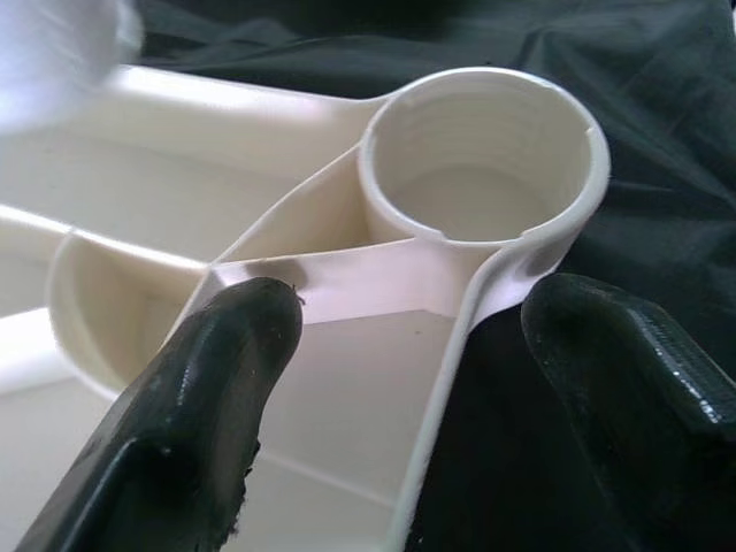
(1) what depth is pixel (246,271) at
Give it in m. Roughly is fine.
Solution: About 0.11 meters from the camera.
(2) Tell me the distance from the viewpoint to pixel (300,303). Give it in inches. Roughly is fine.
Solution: Its depth is about 4 inches.
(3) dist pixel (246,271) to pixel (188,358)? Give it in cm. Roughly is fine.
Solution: About 5 centimeters, straight-line.
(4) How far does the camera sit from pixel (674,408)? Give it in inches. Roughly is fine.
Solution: Pixel (674,408) sits about 2 inches away.
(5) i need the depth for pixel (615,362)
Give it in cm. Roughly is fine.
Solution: About 7 centimeters from the camera.
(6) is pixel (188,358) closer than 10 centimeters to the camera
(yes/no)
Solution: yes
